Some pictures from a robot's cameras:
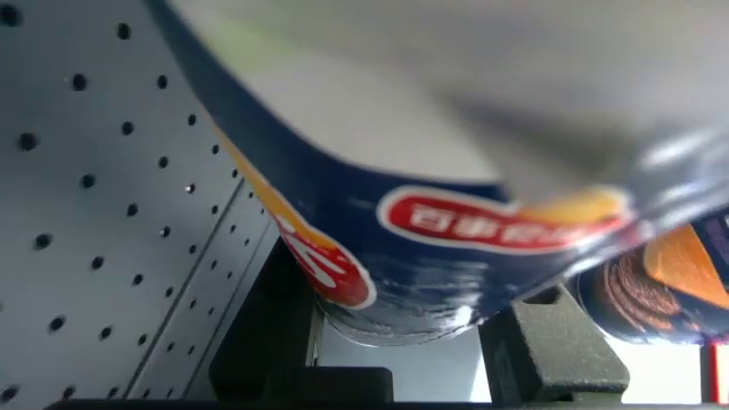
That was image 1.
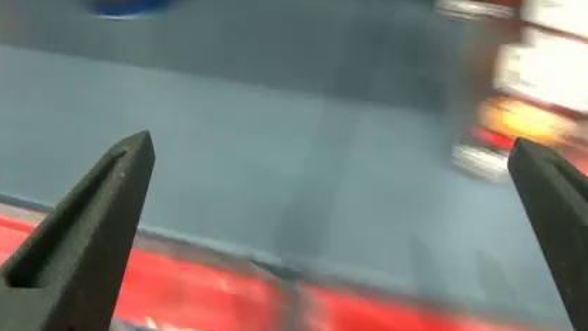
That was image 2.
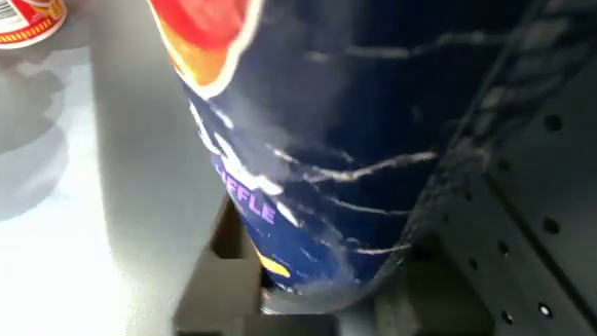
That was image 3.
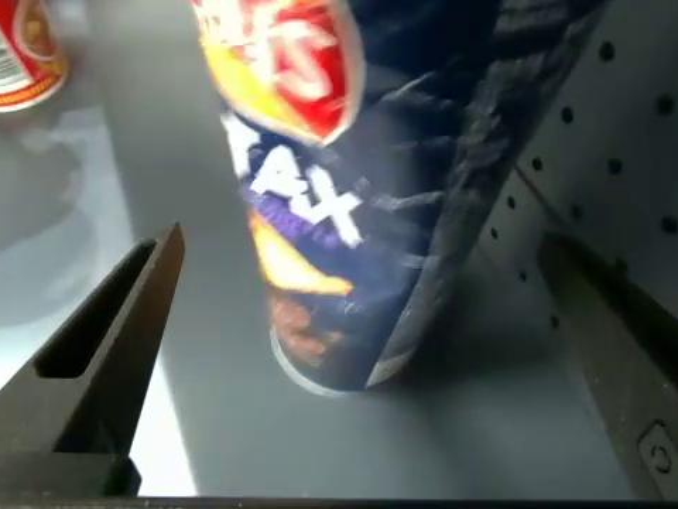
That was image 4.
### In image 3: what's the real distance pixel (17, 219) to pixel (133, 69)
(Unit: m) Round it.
0.12

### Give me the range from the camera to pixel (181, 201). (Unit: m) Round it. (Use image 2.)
0.22

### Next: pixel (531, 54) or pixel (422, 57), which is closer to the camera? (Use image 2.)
pixel (531, 54)

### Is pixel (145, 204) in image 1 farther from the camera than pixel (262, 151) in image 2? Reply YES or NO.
NO.

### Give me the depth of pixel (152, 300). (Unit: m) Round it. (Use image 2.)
0.20

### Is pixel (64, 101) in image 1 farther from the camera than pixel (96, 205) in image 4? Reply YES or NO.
NO.

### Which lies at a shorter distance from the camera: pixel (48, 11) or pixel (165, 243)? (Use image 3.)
pixel (165, 243)

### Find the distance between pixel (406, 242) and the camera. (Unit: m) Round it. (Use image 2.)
0.20

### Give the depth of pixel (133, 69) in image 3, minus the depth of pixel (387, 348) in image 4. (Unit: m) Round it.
0.08

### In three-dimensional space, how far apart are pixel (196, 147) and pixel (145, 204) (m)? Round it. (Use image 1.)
0.04

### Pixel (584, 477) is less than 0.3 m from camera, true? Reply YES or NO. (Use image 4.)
YES.

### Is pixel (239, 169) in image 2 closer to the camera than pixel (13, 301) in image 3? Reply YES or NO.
NO.

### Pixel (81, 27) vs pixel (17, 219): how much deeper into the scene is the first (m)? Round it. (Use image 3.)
0.07

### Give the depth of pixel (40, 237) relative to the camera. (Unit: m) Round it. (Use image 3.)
0.18

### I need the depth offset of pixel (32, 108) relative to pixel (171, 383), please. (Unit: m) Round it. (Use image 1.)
-0.09

